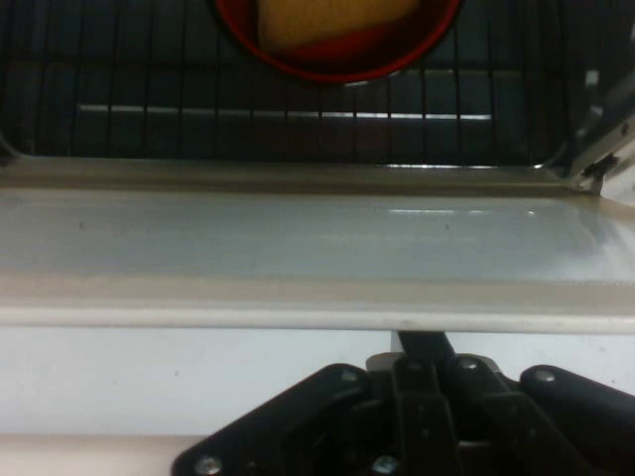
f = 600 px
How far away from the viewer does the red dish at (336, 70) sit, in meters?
0.430 m from the camera.
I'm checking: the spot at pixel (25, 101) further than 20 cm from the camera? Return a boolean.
True
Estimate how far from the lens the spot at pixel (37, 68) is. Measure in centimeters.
I'd estimate 41.8 cm.
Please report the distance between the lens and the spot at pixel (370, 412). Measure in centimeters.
Somewhere near 12.9 cm.
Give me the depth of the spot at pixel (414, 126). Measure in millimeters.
Maybe 424 mm.
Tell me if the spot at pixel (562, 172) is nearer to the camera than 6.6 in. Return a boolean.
False
